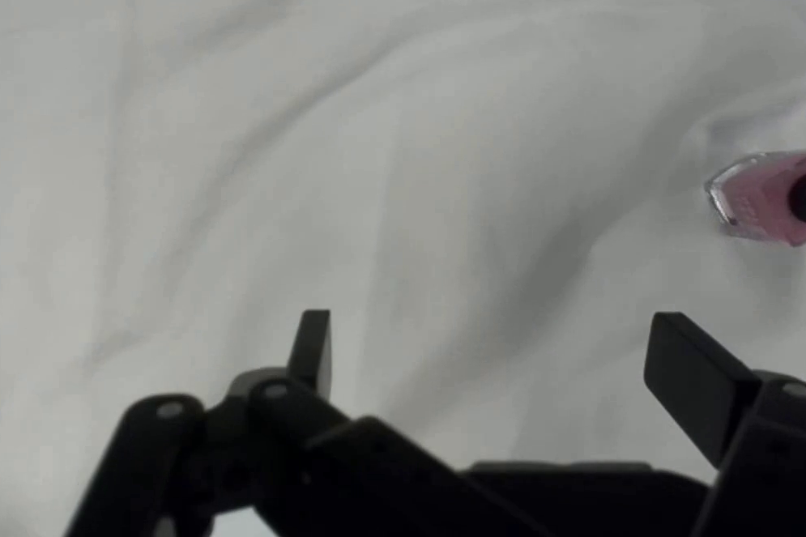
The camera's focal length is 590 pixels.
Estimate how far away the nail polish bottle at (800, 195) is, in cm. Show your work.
Real size ≈ 3.2 cm
Endpoints: (797, 151), (805, 243)
Size in pixels = sqrt((805 - 797)^2 + (243 - 151)^2) = 92 px
Depth = focal length * real size / size in pixels = 590 * 3.2 / 92 = 20.5 cm
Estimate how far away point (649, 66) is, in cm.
24.2
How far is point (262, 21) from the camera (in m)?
0.25
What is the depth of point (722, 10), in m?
0.24
